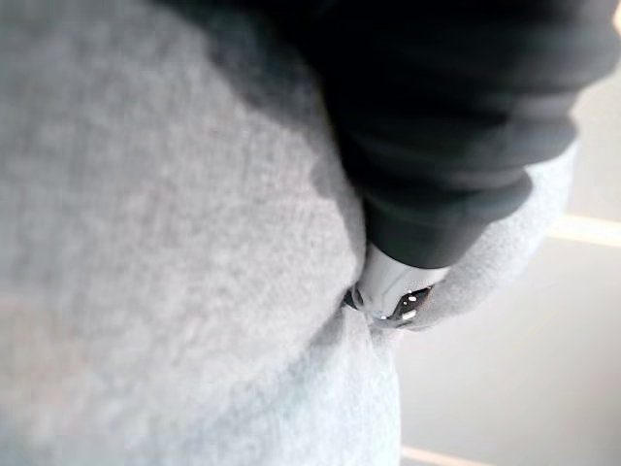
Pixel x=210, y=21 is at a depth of 4.7 centimeters.
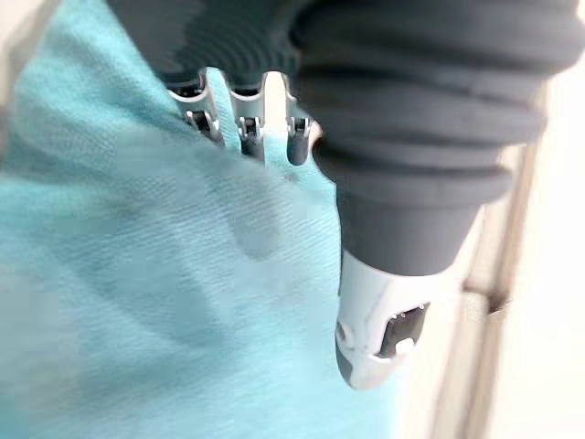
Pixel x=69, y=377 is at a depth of 10.8 centimeters.
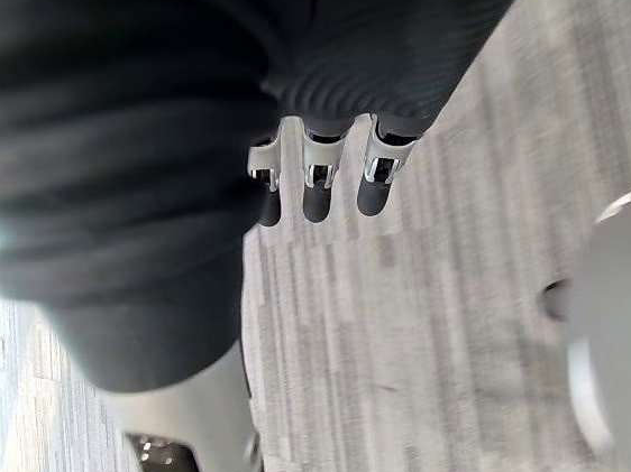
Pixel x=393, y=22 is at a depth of 6.4 centimeters.
